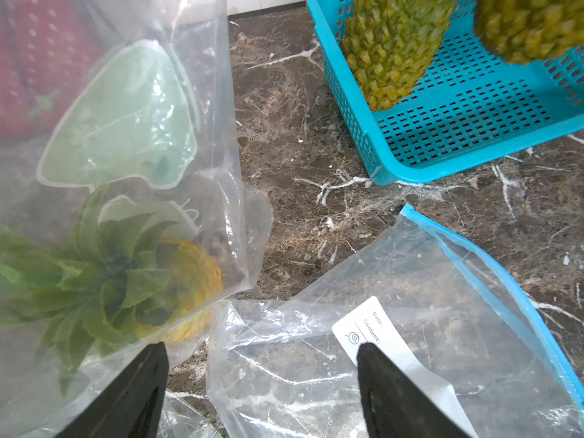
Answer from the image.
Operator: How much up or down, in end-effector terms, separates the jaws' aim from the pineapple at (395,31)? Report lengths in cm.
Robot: up 13.6 cm
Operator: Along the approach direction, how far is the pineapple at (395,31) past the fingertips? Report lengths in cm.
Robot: 24.3 cm
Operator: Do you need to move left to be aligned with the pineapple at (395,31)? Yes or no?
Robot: no
